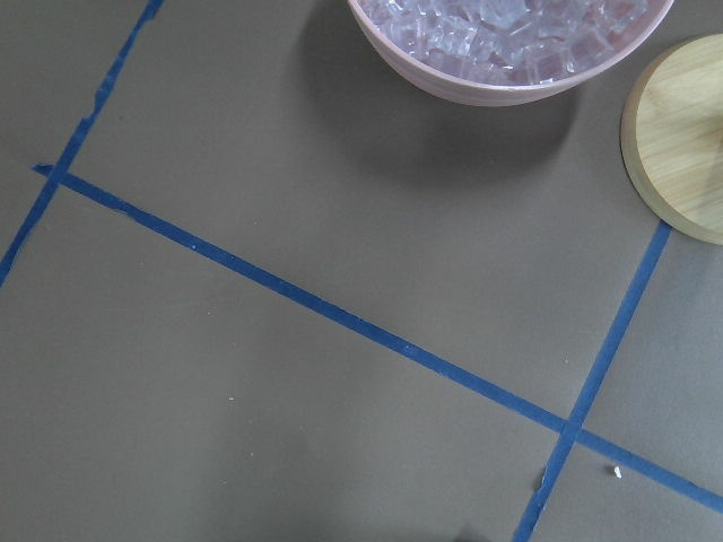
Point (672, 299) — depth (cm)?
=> 36
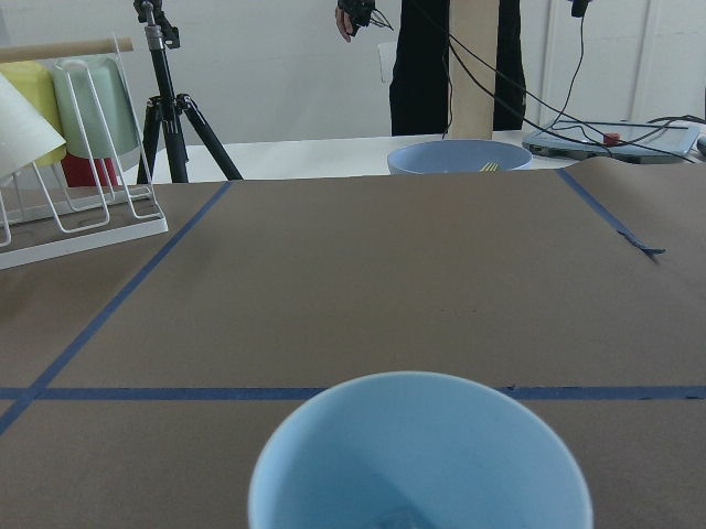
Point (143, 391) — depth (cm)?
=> 29
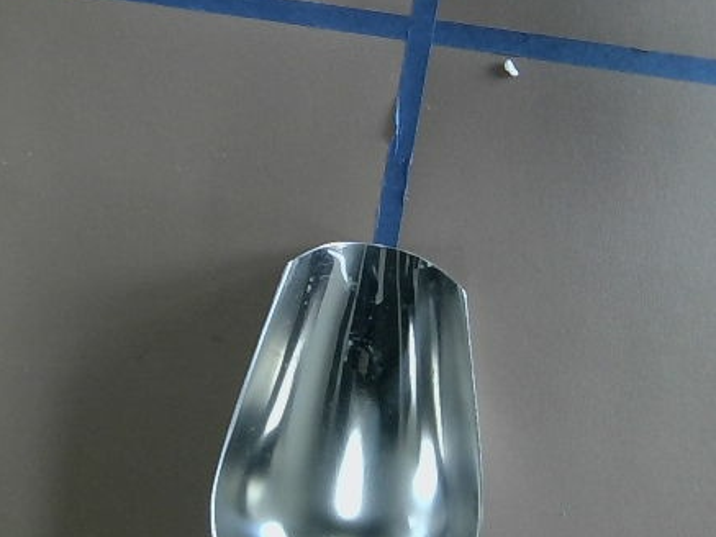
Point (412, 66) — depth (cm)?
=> 31
